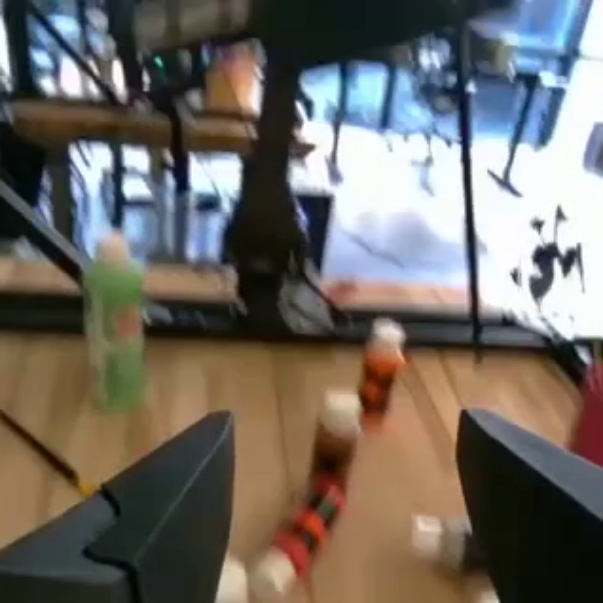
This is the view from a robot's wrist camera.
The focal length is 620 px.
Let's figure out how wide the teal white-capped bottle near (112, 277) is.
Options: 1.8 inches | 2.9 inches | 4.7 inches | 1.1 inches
1.8 inches
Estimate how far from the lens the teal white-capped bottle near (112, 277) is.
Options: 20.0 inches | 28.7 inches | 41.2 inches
20.0 inches
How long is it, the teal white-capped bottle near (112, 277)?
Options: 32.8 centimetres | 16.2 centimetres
16.2 centimetres
